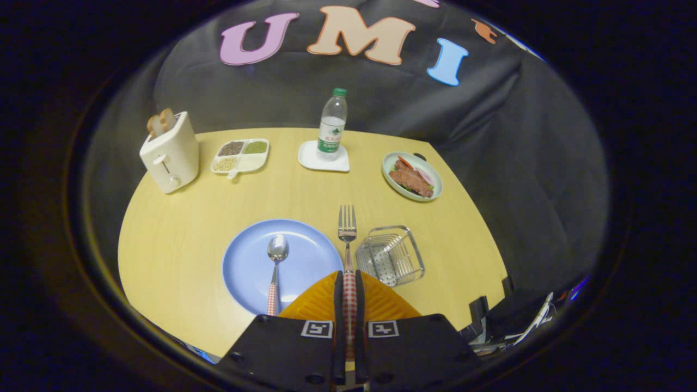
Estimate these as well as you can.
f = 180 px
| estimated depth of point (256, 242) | 29.8 centimeters. |
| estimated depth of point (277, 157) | 48.3 centimeters. |
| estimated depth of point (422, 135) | 83.1 centimeters. |
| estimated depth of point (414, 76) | 53.7 centimeters. |
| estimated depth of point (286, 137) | 55.8 centimeters. |
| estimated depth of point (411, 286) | 31.6 centimeters. |
